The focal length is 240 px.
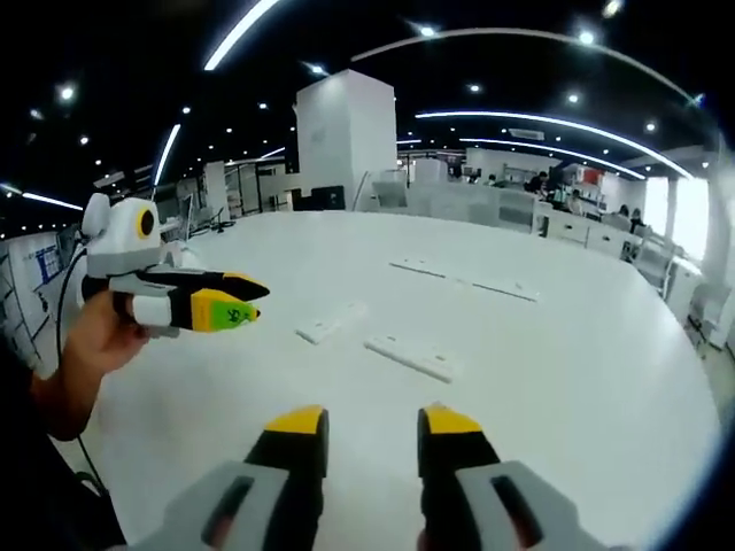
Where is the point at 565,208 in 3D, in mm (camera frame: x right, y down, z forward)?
(4539, -1945, 4030)

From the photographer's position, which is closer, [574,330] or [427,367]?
[427,367]

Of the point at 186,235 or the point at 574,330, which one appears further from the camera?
the point at 186,235

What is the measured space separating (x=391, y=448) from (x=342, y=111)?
315.1 cm

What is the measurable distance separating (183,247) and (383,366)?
3.826 feet

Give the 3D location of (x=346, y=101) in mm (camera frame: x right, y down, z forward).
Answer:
(-281, -2255, 2214)

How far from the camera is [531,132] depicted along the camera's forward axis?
377.6 centimetres

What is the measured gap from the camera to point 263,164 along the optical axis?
598.5 centimetres

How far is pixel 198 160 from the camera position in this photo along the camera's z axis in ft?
15.439

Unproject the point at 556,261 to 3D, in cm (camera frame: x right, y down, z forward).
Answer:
(52.1, -8.6, 52.9)

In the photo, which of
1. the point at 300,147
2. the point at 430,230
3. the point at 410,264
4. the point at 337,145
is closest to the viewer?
the point at 410,264

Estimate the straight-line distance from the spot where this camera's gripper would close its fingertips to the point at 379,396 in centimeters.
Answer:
8.7

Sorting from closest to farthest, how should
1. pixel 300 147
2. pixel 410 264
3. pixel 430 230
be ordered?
pixel 410 264 < pixel 430 230 < pixel 300 147

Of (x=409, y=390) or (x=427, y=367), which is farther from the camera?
(x=427, y=367)

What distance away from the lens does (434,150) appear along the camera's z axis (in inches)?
203.12

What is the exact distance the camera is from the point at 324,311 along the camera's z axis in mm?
346

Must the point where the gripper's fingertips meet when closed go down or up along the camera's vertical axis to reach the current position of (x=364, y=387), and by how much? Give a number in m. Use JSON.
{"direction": "down", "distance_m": 0.035}

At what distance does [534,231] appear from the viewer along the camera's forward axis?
1723mm

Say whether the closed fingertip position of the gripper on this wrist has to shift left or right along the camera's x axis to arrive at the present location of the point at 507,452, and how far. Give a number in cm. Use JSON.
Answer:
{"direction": "right", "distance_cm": 9.5}

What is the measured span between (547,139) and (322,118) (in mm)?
5236

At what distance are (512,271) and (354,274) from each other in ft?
1.107

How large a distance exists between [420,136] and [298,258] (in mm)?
6212

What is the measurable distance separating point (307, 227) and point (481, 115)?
5.136 metres

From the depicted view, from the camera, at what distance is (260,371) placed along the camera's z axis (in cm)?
23.5

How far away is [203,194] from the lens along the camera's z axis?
18.633 ft

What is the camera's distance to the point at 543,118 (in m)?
2.855

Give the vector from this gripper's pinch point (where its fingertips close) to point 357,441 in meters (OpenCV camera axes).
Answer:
(-0.021, 0.061, 0.036)
